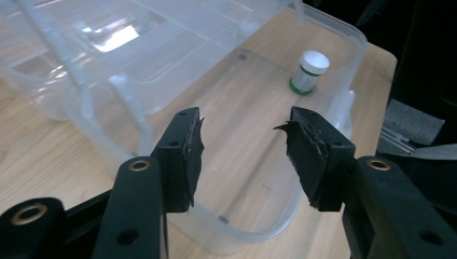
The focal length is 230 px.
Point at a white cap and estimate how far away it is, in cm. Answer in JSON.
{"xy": [315, 63], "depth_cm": 33.2}
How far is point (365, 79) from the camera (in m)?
0.433
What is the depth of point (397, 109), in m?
1.444
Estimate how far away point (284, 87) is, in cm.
37.6
